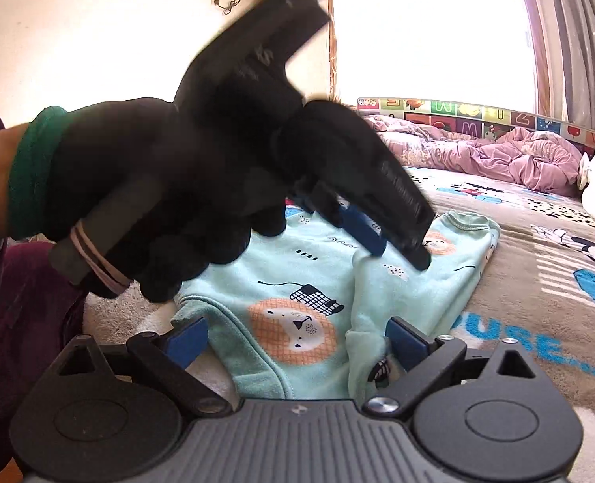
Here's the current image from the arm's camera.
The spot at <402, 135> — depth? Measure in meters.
about 1.50 m
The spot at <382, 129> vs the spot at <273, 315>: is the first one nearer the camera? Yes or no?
no
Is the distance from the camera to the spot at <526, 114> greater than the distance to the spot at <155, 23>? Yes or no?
no
